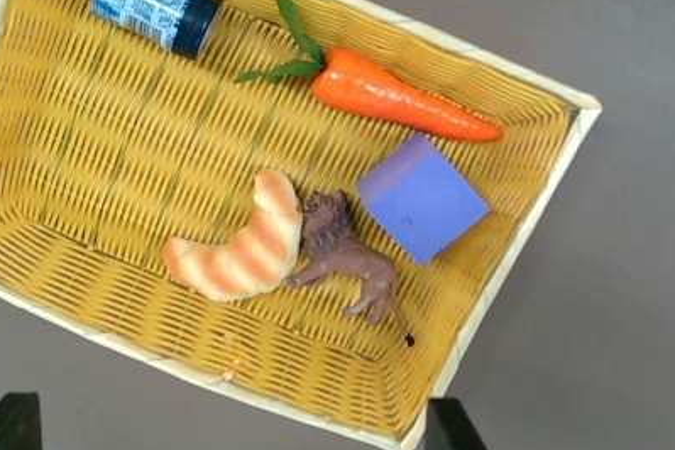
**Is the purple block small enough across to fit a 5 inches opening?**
yes

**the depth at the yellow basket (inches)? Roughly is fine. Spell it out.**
twenty inches

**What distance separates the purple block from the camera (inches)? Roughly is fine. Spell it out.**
seventeen inches

